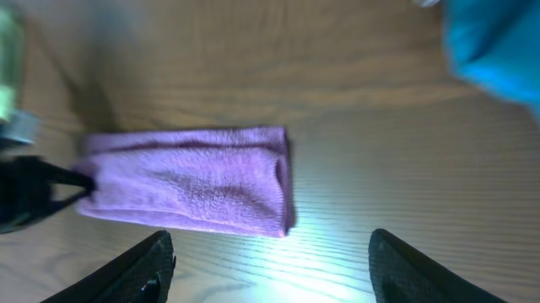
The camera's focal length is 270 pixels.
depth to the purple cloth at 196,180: 32 cm
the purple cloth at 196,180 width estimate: 12 cm
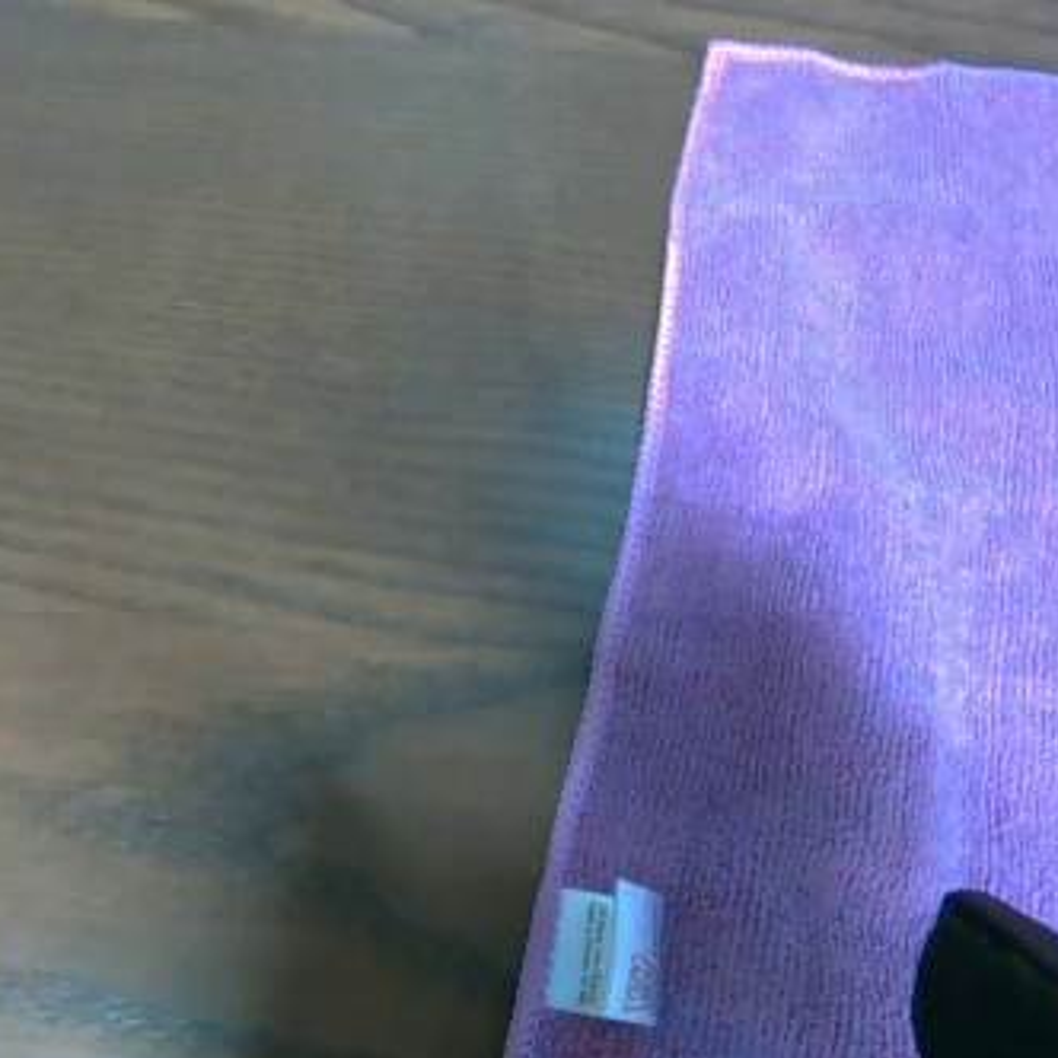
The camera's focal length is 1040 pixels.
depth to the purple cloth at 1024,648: 21 cm
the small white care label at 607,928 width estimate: 2 cm
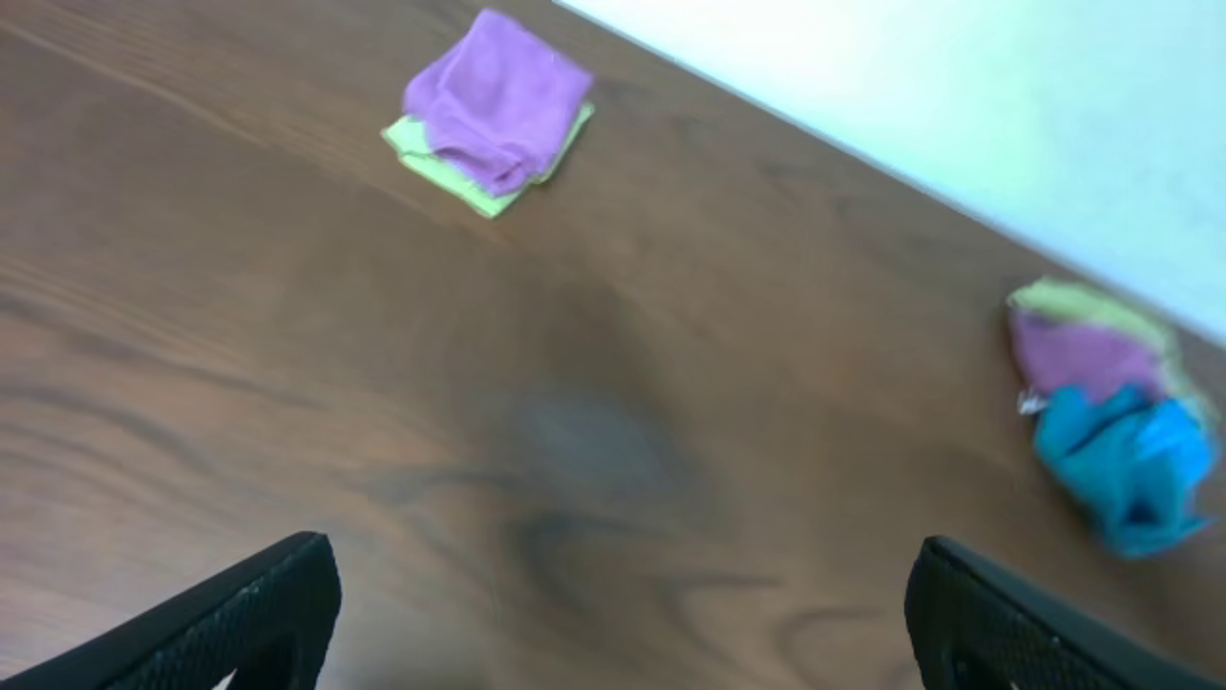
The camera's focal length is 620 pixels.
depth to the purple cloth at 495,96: 53 cm
